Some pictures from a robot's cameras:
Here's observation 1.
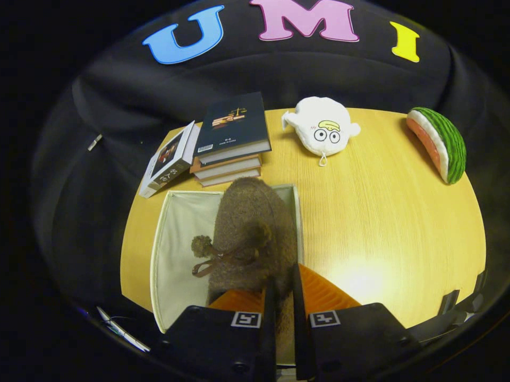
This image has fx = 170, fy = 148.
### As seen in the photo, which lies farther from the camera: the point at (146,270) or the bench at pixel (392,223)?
The point at (146,270) is the farther one.

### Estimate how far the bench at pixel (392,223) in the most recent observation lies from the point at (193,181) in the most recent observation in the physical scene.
Approximately 51.2 centimetres.

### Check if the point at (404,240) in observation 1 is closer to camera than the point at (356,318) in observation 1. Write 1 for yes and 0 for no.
0

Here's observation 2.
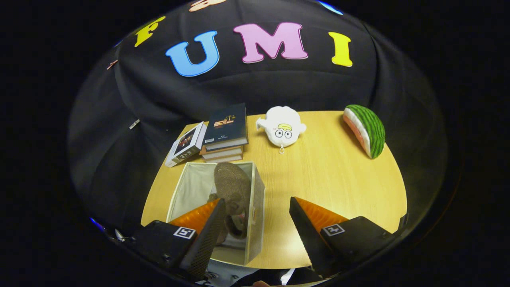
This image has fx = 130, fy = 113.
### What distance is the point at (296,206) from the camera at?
I'd estimate 12.3 centimetres.

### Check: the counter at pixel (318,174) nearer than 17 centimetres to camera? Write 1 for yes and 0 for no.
0

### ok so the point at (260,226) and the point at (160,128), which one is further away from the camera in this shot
The point at (160,128).

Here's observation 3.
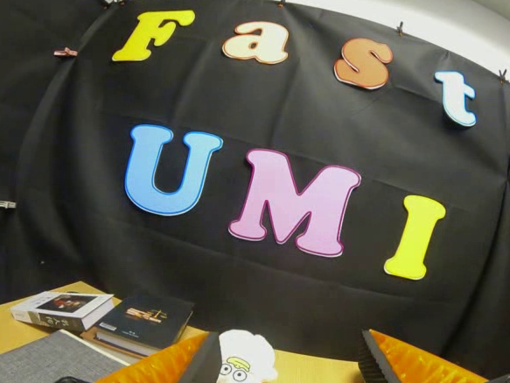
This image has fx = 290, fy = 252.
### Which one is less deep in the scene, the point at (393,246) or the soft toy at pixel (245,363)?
Pretty sure it's the soft toy at pixel (245,363).

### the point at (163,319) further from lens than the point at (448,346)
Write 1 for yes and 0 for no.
0

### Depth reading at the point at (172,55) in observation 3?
94.6 centimetres.

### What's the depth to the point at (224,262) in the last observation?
The point at (224,262) in the last observation sits about 85.9 centimetres away.

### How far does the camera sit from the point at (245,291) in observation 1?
Its depth is about 10.3 centimetres.

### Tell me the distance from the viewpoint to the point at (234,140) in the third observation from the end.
Approximately 34.8 centimetres.

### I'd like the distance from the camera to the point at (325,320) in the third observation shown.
That's 82.2 centimetres.

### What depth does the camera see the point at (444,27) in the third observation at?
Depth: 95.8 centimetres.

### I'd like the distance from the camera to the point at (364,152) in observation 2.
The depth is 41.9 centimetres.

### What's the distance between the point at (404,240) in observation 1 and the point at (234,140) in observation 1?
The distance is about 43.4 centimetres.

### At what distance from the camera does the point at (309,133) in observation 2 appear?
55.2 centimetres from the camera.

